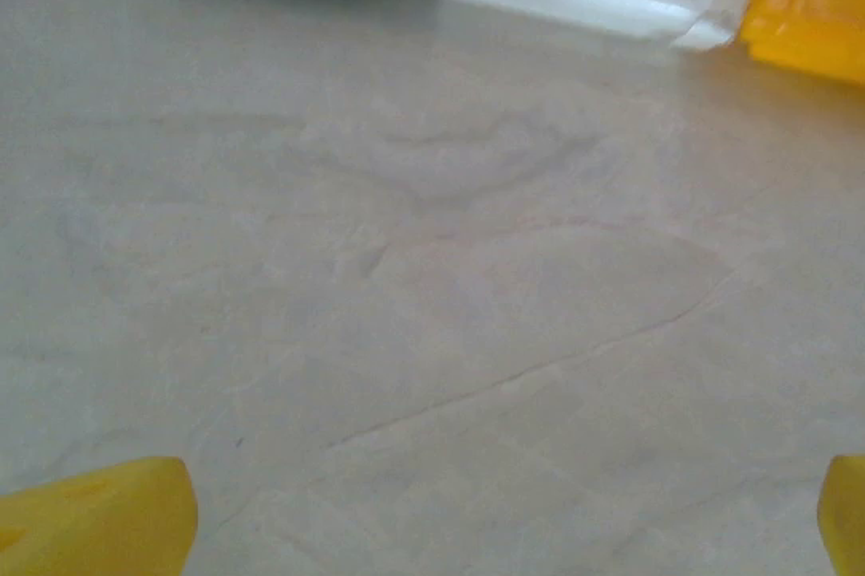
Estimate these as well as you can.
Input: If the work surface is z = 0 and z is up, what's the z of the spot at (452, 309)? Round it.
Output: 0 centimetres
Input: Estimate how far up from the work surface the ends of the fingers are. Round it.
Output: 5 centimetres
